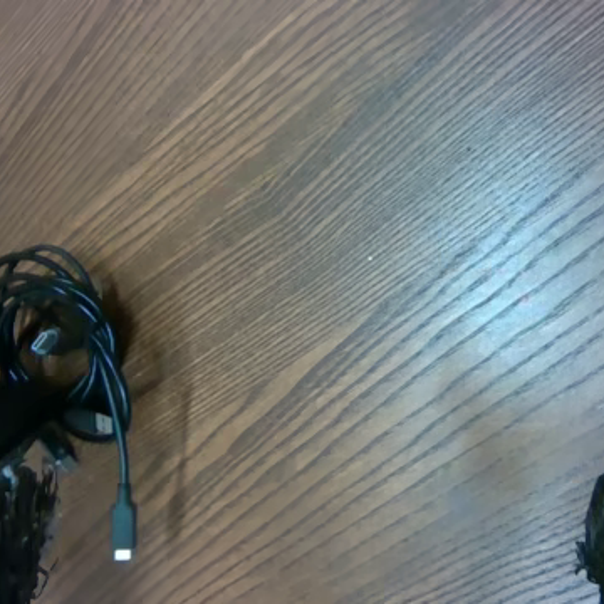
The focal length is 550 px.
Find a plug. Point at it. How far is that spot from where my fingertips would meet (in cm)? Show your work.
Where the fingertips would meet: pixel (324, 499), depth: about 9.5 cm
Plug: pixel (123, 514), depth: about 29.5 cm
Ahead = object depth - fingertip depth = 29.5 - 9.5 = 20.0 cm
Right of the fingertips: about -11.0 cm
Down from the fingertips: about 8.2 cm
Distance = sqrt(ahead^2 + right^2 + down^2) = sqrt(20.0^2 + (-11.0)^2 + 8.2^2) = 24.3 cm
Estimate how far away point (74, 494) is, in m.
0.34
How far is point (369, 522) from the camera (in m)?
0.26
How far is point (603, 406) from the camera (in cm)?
21.7
